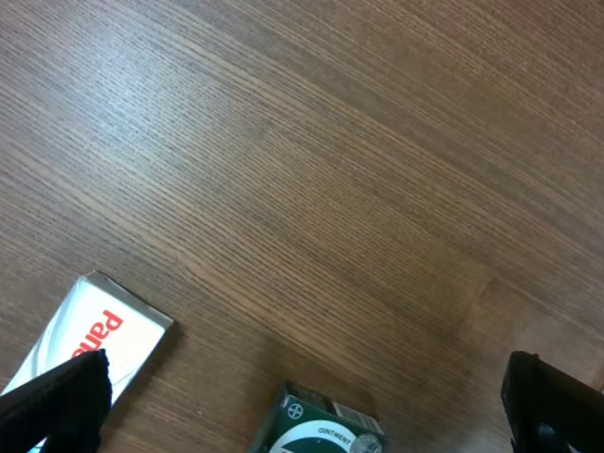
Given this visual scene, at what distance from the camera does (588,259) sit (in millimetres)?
257

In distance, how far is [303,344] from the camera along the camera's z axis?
0.24 metres

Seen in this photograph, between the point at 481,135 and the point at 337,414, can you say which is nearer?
the point at 337,414

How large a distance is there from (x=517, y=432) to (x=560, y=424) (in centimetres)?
1.7

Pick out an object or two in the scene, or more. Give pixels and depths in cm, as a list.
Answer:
- bench (285,151): 23.6 cm

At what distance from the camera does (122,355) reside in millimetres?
201

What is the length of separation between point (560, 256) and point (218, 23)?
9.89 inches

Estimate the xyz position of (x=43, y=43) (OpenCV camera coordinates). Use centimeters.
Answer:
(-14.0, -9.9, 22.2)

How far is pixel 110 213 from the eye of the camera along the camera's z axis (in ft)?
0.74

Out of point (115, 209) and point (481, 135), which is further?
point (481, 135)

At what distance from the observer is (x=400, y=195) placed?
0.24m

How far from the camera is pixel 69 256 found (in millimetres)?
224

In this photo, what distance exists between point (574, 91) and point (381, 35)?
12.9cm

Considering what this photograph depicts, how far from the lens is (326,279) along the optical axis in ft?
0.79

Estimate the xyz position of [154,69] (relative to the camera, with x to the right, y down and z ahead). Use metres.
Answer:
(-0.082, -0.087, 0.228)

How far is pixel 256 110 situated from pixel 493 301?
185 mm

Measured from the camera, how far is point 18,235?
22.1 centimetres
